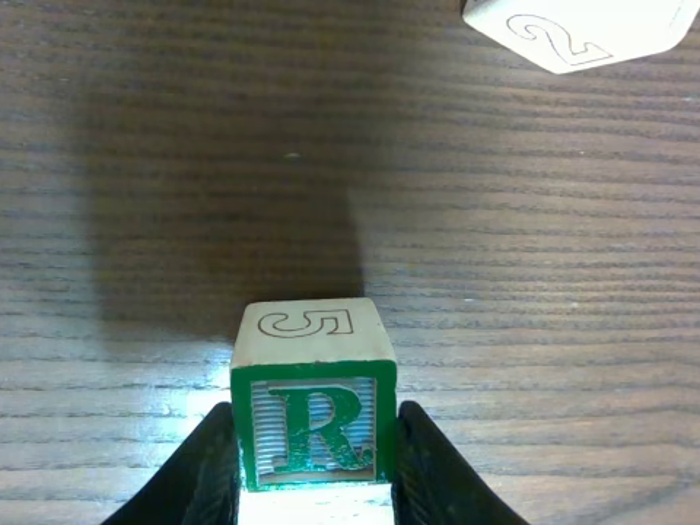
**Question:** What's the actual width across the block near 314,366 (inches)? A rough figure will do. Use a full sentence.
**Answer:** Edge to edge, the block near 314,366 spans 1 in.

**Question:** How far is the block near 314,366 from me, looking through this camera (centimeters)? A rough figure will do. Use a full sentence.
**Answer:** The distance between the lens and the block near 314,366 is 9 cm.

